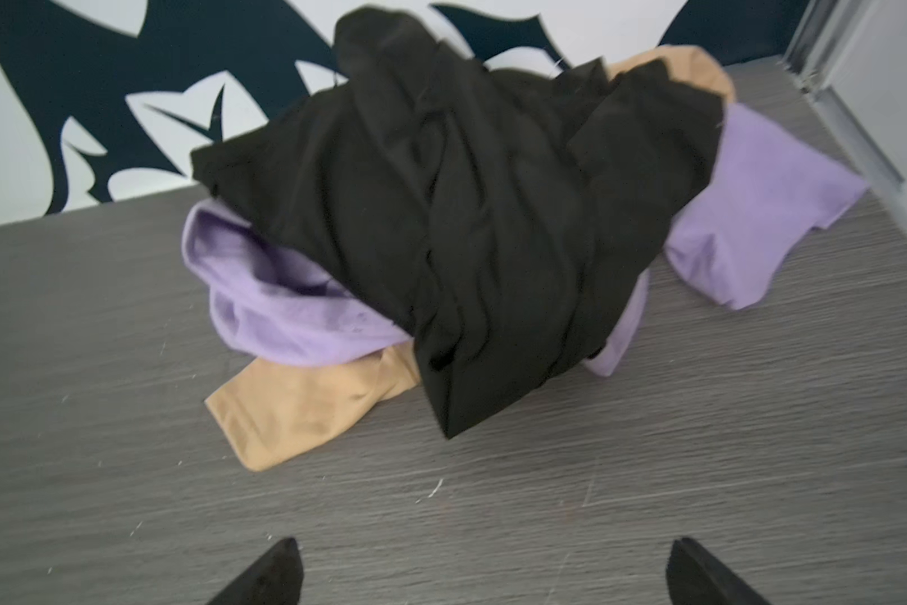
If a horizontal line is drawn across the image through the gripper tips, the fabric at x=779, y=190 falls above it.
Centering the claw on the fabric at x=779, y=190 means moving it 20.8 cm to the right and 5.6 cm up.
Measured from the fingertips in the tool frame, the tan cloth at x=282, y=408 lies 13.7 cm to the left, 6.6 cm down and 14.8 cm forward.
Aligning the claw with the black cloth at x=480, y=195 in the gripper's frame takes 0.3 cm to the left and 6.0 cm up.
